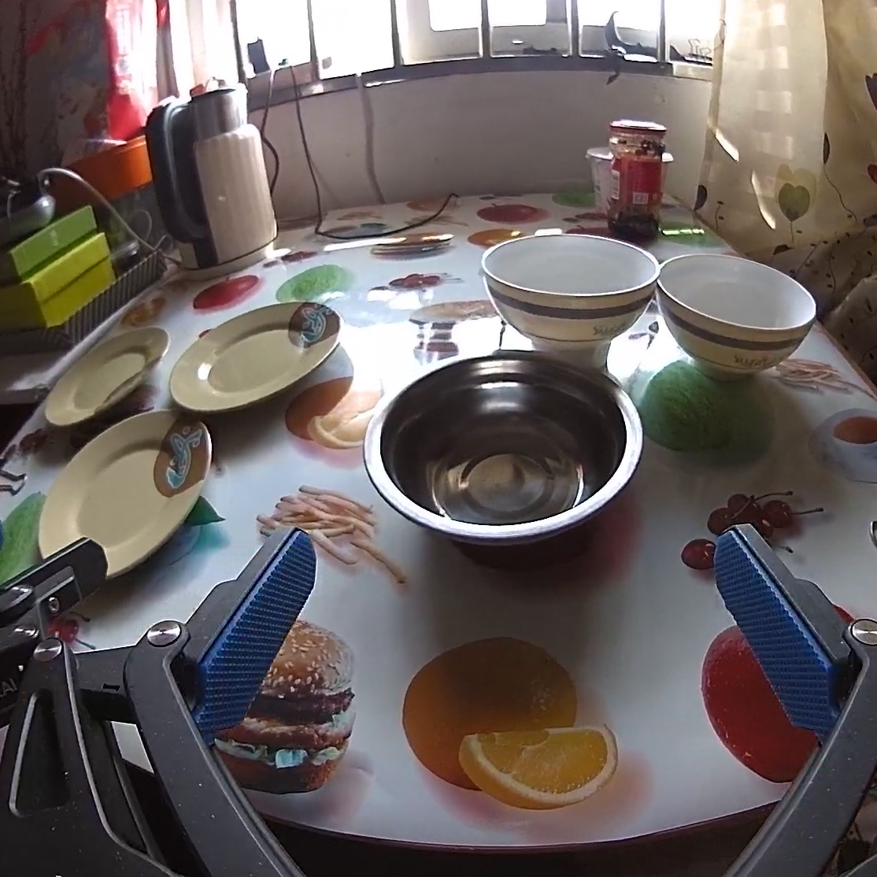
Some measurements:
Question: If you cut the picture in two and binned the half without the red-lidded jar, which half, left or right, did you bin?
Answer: Left

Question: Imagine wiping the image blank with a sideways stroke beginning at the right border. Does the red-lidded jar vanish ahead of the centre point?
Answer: Yes

